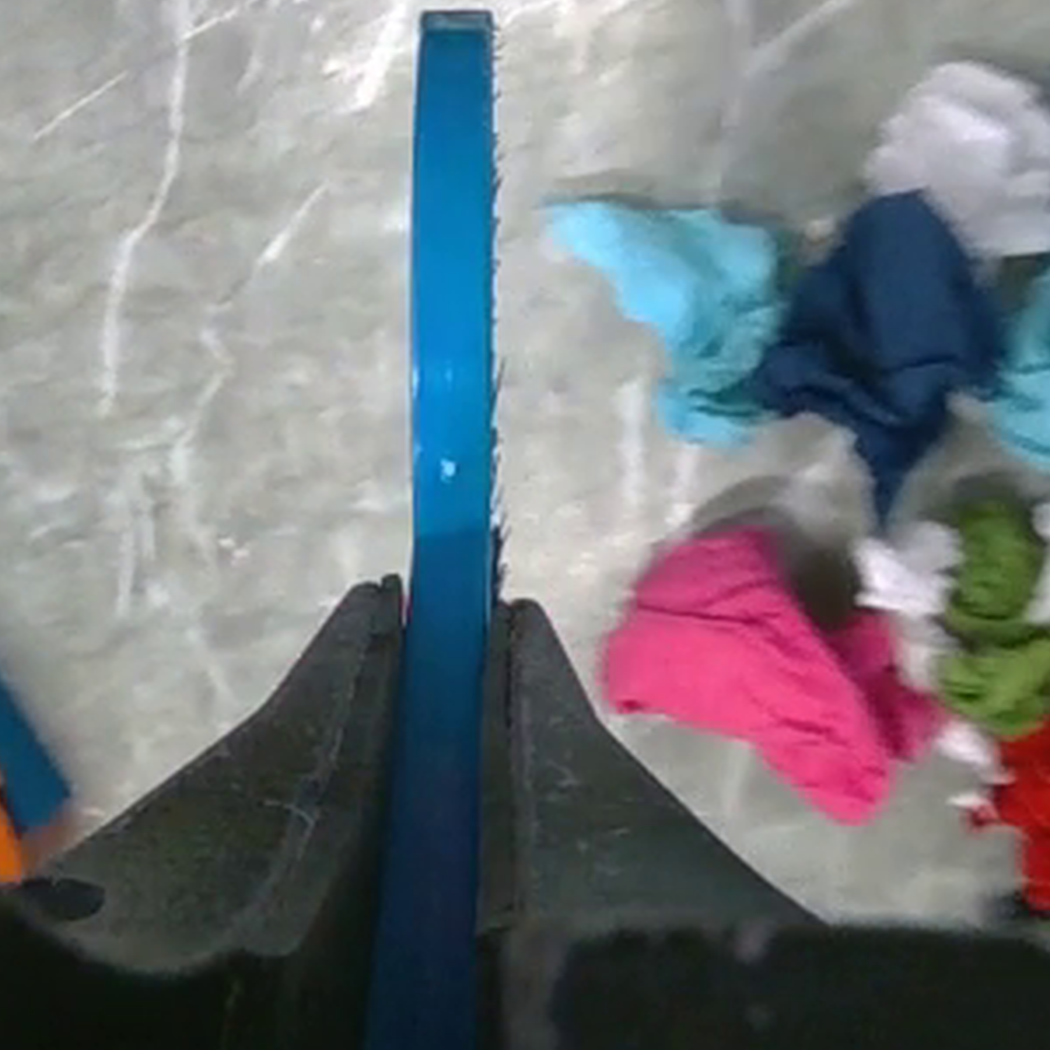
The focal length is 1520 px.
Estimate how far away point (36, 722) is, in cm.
41.1
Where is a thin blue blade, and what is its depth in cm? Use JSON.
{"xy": [446, 715], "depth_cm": 10.7}
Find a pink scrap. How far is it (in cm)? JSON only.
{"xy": [726, 663], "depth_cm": 31.3}
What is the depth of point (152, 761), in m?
0.404
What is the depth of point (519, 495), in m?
0.350
